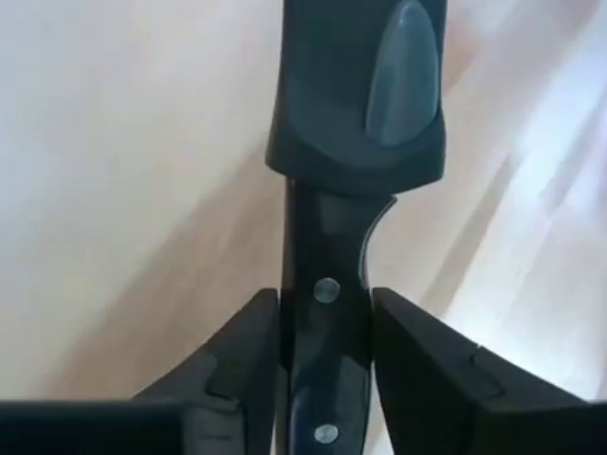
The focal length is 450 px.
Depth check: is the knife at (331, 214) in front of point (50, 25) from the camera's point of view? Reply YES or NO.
YES.
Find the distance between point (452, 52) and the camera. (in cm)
21.2 centimeters.
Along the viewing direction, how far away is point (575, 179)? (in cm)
25.3 centimeters.
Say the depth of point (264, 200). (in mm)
161 millimeters.
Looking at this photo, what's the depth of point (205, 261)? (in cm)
14.9 centimeters.
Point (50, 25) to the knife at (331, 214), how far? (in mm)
106 millimeters.
